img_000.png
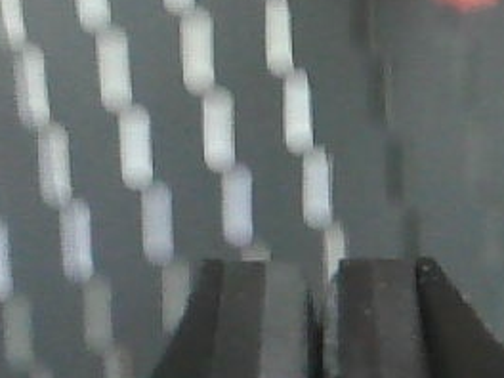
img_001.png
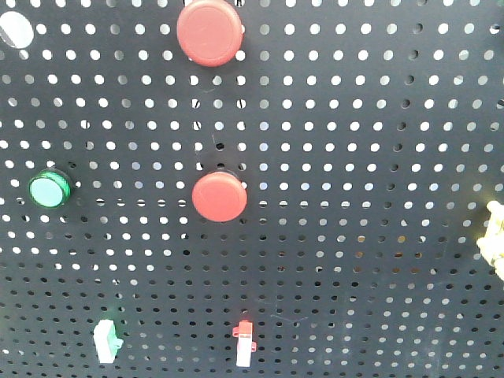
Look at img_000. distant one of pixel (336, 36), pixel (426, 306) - Pixel (336, 36)
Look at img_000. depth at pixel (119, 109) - 17 cm
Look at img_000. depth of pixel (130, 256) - 18 cm
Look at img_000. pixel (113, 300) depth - 18 cm
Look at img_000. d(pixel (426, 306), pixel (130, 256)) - 9 cm
